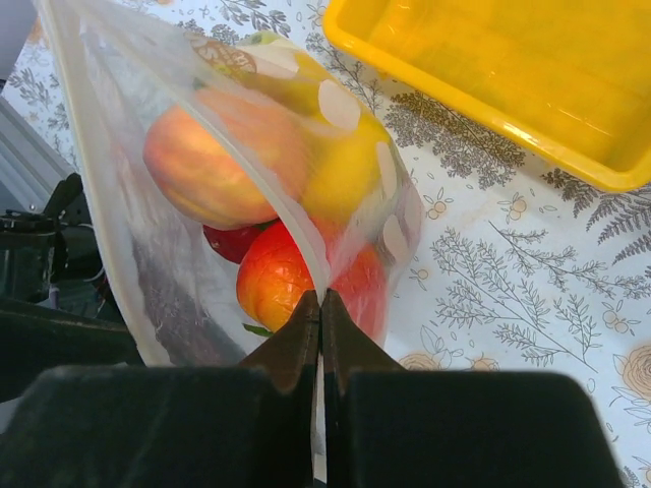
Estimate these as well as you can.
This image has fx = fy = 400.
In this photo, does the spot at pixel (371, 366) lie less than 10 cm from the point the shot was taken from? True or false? true
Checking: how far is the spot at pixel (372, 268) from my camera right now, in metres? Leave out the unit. 0.193
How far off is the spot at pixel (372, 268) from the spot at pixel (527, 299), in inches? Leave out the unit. 7.3
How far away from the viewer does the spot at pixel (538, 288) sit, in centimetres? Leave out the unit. 31.2
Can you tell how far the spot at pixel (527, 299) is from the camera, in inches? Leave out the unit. 12.4
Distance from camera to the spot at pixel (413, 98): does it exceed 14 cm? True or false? true
